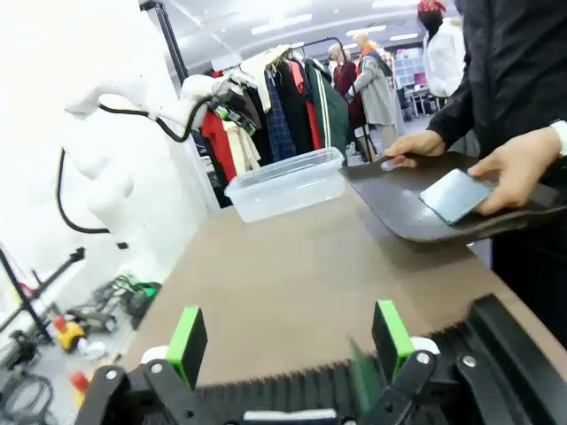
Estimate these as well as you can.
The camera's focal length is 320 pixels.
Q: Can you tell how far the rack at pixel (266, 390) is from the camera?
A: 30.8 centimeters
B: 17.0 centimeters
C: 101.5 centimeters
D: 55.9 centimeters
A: A
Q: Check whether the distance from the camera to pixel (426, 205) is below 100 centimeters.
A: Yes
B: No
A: A
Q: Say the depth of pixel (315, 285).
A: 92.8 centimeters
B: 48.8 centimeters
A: B
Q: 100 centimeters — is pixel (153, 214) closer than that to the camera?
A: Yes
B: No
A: B
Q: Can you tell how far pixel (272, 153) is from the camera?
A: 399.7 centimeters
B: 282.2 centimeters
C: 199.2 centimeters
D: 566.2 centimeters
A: C
